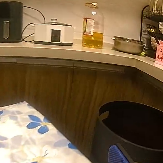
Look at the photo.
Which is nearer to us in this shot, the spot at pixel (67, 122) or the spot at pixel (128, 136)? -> the spot at pixel (128, 136)
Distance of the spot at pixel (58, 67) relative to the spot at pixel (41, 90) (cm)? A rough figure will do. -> ~15 centimeters
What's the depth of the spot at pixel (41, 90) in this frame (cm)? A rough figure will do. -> ~87 centimeters
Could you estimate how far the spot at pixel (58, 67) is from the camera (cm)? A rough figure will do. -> ~86 centimeters
